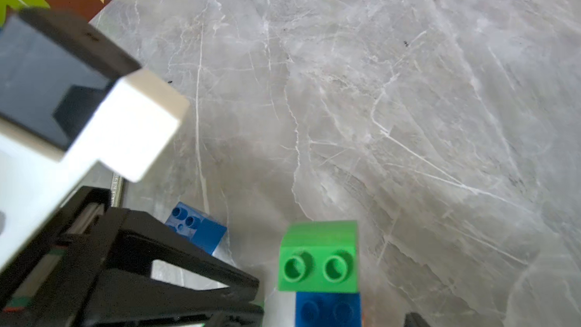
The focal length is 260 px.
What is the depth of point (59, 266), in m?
0.10
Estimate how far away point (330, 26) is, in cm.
31.8
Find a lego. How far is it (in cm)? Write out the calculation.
Location: (318, 244)
Edges: (280, 256), (357, 256)
Span in the image = 357 - 280 = 77 px
True span ≈ 3.2 cm
Depth = focal length · true span / span in the image = 260 · 3.2 / 77 = 10.8 cm
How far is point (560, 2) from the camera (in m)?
0.27
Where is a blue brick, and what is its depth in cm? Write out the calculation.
Location: (186, 221)
Edges: (172, 212), (219, 241)
Span in the image = √((219 - 172)² + (241 - 212)²) = 55 px
True span ≈ 4.7 cm
Depth = focal length · true span / span in the image = 260 · 4.7 / 55 = 22.2 cm
